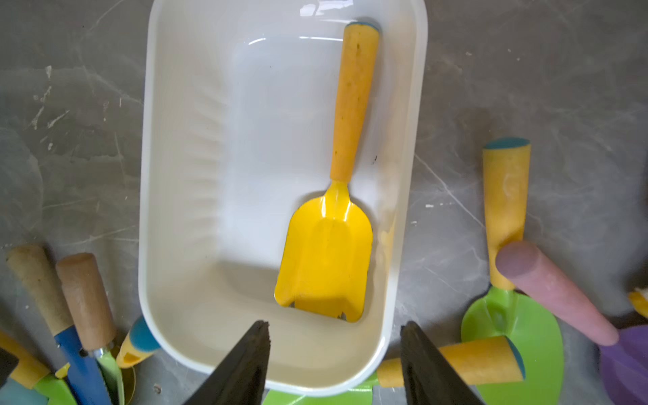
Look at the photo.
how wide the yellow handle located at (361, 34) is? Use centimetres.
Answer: Around 2.2cm, I'd say.
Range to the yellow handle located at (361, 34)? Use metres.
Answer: Roughly 0.151m.
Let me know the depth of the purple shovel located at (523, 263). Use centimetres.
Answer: It's roughly 14.0cm from the lens.
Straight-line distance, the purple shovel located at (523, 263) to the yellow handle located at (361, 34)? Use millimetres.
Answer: Roughly 171mm in a straight line.
